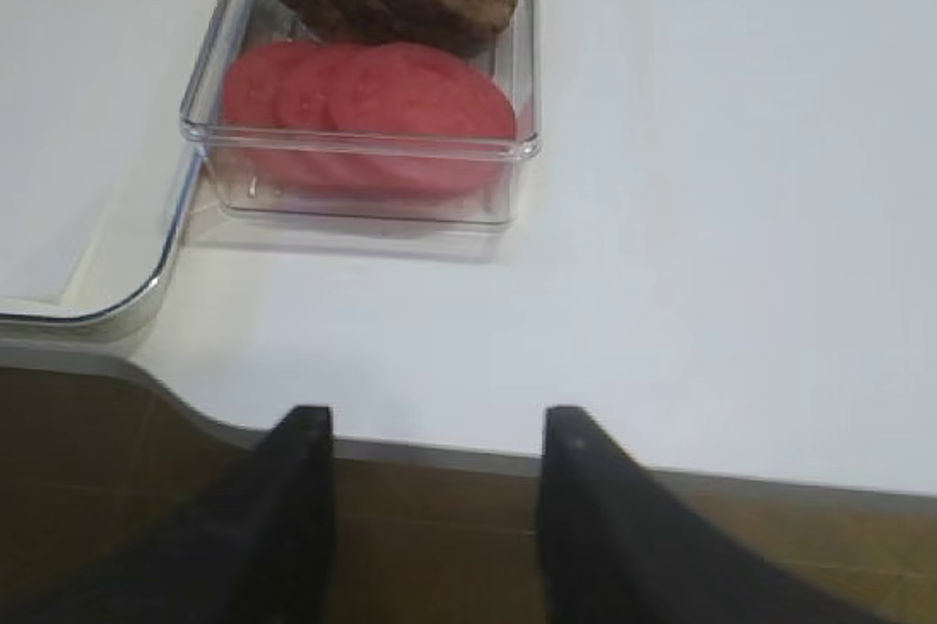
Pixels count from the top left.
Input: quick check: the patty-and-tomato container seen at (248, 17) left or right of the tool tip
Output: left
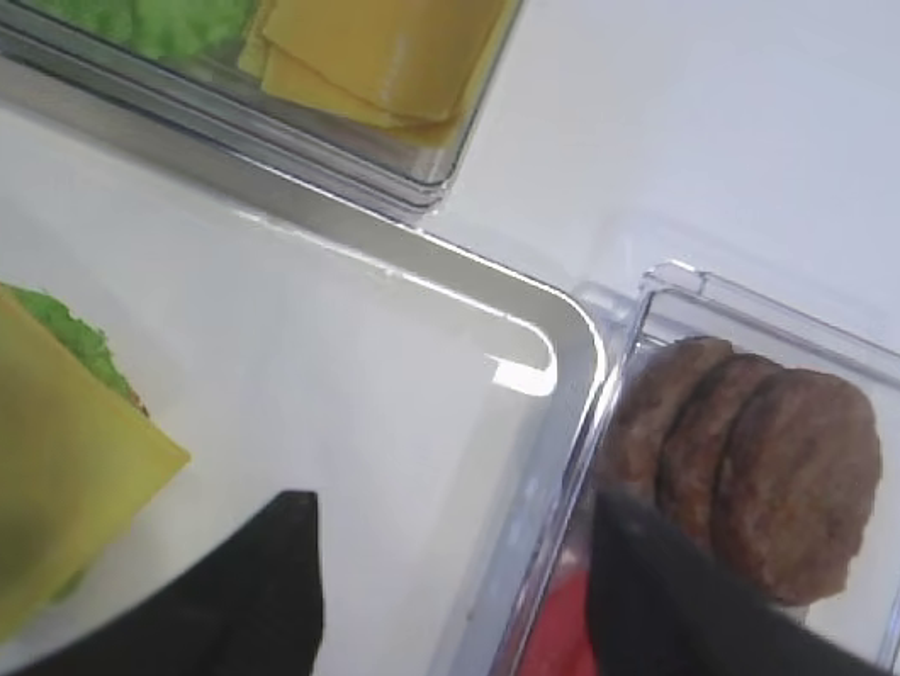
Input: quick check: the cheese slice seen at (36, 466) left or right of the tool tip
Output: left
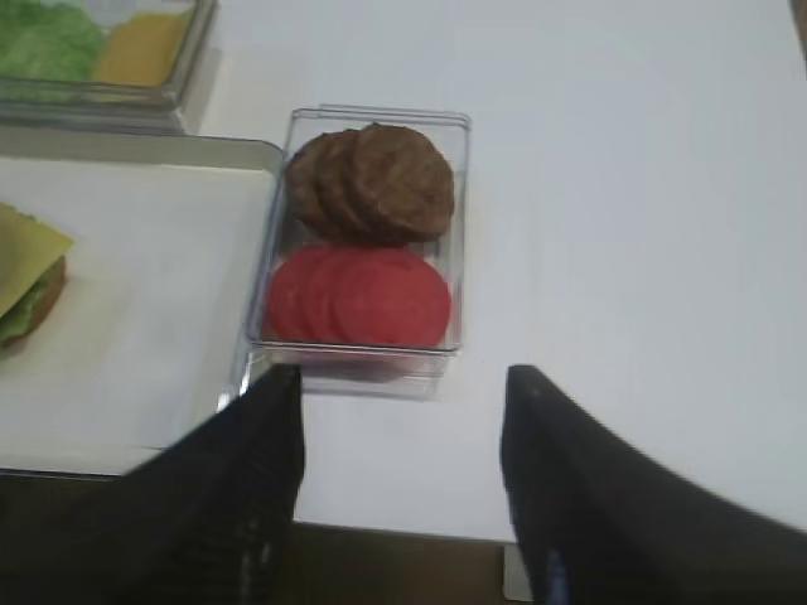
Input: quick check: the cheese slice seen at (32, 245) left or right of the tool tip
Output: left
